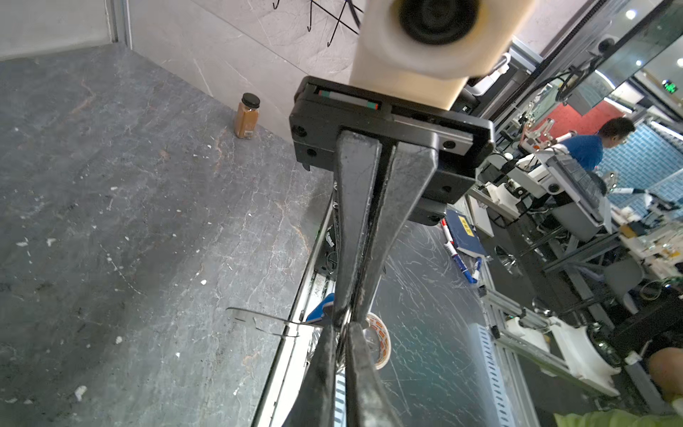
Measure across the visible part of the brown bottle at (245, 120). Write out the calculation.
Real size ~ 11.2 cm
Opposite edges: (241, 138), (252, 94)
Size in the image = sqrt((252 - 241)**2 + (138 - 94)**2) = 45 px
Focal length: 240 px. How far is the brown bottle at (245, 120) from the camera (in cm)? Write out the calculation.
Depth = focal length * real size / size in the image = 240 * 11.2 / 45 = 59.7 cm
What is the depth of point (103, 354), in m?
0.291
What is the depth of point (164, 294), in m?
0.356
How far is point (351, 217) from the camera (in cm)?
10.1
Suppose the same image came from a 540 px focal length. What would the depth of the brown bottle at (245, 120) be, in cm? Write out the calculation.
Depth = focal length * real size / size in the image = 540 * 11.2 / 45 = 134.4 cm
